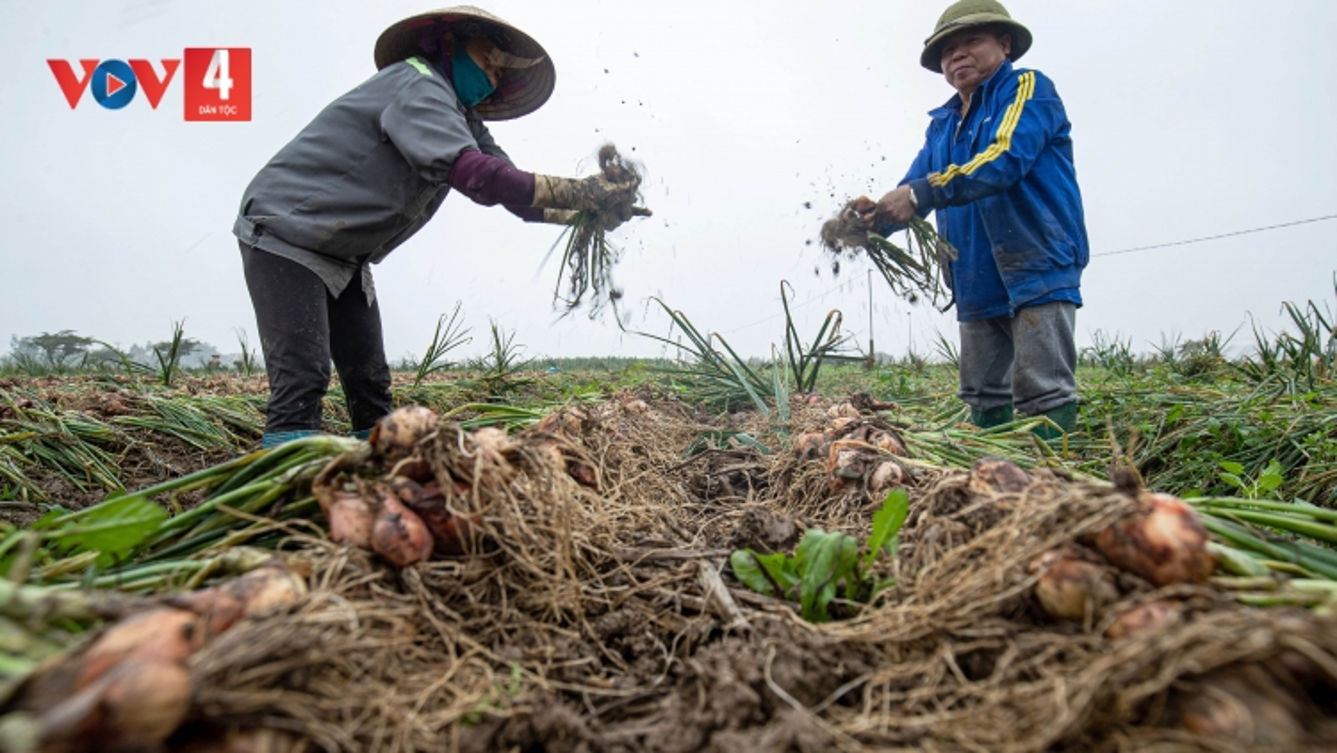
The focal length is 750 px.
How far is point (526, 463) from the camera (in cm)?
110.8
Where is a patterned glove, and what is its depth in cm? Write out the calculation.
Location: (583, 193)
Opposite edges: (533, 191), (635, 193)
Size in the image = √((635 − 533)² + (193 − 191)²) = 102 px
Actual size ≈ 27.2 cm
Depth = focal length × actual size / size in the image = 750 × 27.2 / 102 = 200.0 cm
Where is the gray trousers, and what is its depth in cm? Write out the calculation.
Location: (1020, 359)
Opposite edges: (961, 382), (1075, 341)
Size in the image = √((1075 − 961)² + (382 − 341)²) = 121 px
Actual size ≈ 34.2 cm
Depth = focal length × actual size / size in the image = 750 × 34.2 / 121 = 212.0 cm
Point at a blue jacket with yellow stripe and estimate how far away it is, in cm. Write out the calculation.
Location: (1006, 193)
Opposite edges: (992, 75), (1015, 313)
Size in the image = √((1015 − 992)² + (313 − 75)²) = 239 px
Actual size ≈ 67.6 cm
Depth = focal length × actual size / size in the image = 750 × 67.6 / 239 = 212.1 cm
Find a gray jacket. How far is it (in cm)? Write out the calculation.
Location: (364, 175)
Opposite edges: (264, 250), (453, 97)
Size in the image = √((453 − 264)² + (250 − 97)²) = 243 px
Actual size ≈ 59.3 cm
Depth = focal length × actual size / size in the image = 750 × 59.3 / 243 = 183.0 cm
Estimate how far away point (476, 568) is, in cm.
101.5
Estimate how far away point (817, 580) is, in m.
1.025
